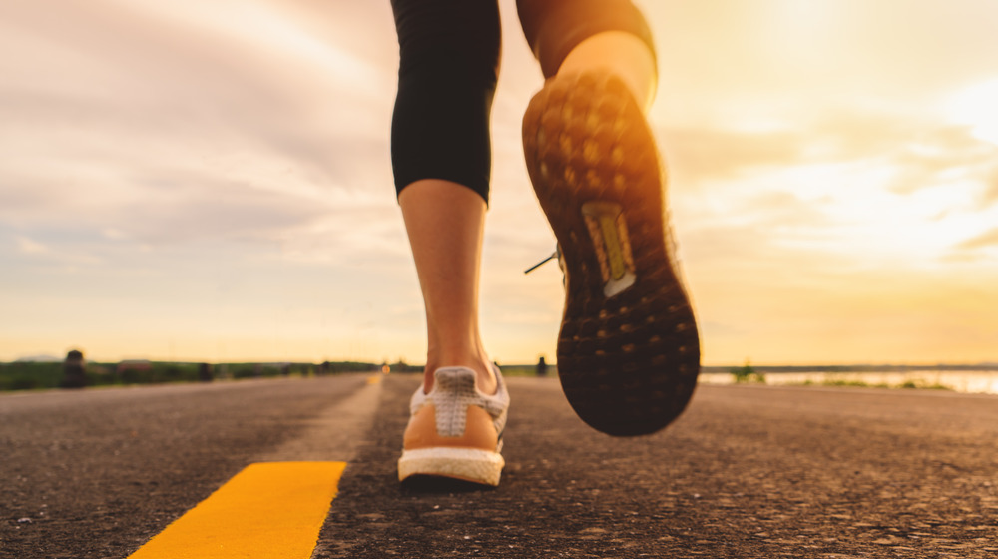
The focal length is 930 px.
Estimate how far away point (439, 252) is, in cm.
77.7
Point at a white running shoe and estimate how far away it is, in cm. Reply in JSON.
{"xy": [456, 429], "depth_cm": 77.1}
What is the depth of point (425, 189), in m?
0.786
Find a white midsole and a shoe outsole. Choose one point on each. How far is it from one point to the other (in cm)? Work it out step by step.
White midsole: pixel (452, 464), depth ≈ 75.2 cm
Shoe outsole: pixel (634, 236), depth ≈ 61.5 cm
Gap in the image plane ≈ 21.8 cm
Depth gap = 75.2 − 61.5 = 13.7 cm
Distance = √(gap in the image plane² + depth gap²) = √(21.8² + 13.7²) = 25.7 cm
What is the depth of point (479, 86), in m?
0.836
